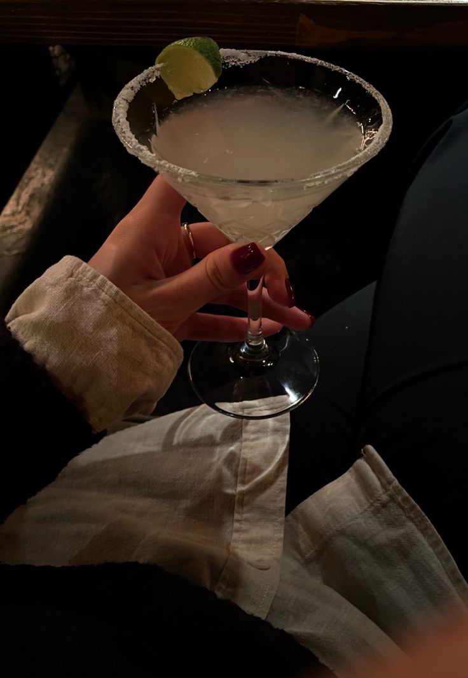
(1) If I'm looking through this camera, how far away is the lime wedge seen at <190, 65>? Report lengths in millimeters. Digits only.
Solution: 325
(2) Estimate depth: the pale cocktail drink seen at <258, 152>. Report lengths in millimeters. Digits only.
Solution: 336
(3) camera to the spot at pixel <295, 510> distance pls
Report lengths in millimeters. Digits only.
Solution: 344
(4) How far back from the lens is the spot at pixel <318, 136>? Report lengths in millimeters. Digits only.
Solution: 344
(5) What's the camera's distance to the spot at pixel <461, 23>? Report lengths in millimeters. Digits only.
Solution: 454
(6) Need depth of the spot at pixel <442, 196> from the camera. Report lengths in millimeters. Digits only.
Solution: 377
